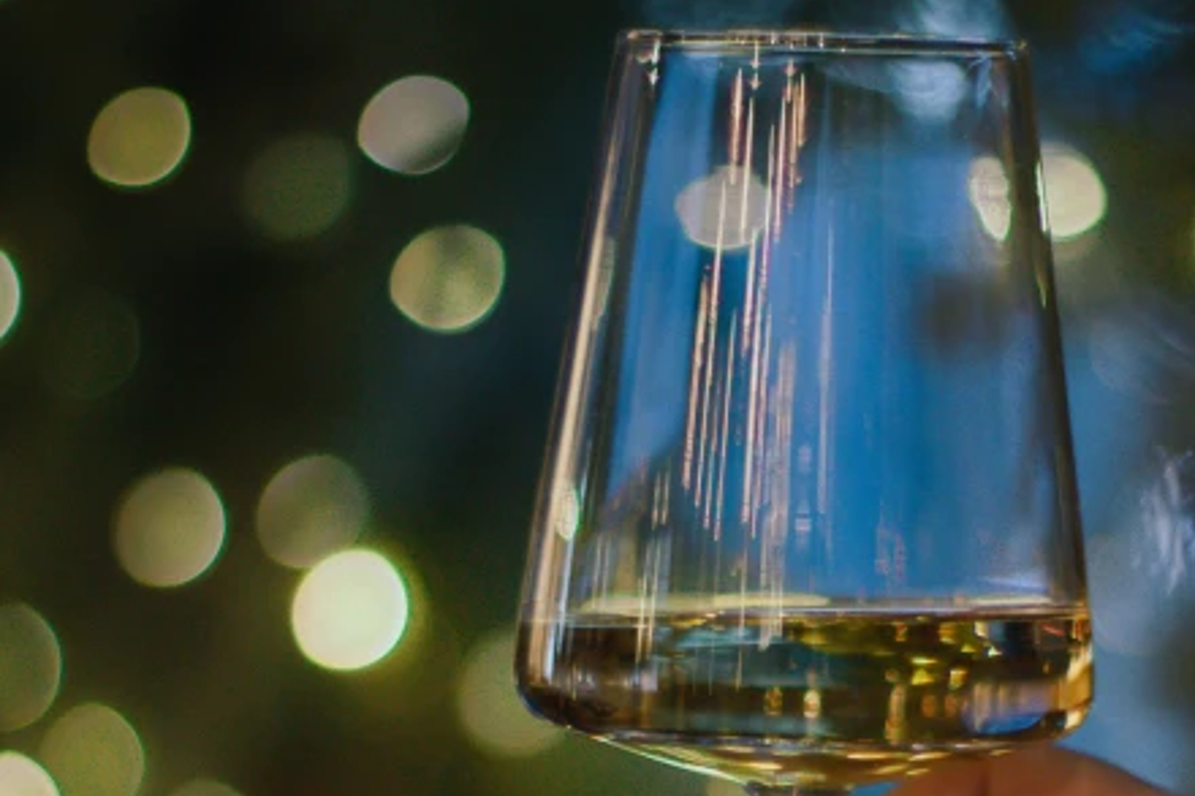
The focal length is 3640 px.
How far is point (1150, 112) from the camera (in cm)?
78.3
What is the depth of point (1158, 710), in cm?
79.3
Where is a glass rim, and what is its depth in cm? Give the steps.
Position in the image: (829, 44)
Edge pixels: (617, 39), (1025, 50)
Apparent size = sqrt((1025 - 617)^2 + (50 - 39)^2) = 408 px
Real size: about 5.9 cm
Depth = focal length * real size / apparent size = 3640 * 5.9 / 408 = 52.6 cm
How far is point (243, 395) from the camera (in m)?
0.833
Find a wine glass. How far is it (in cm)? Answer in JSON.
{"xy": [807, 607], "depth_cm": 51.2}
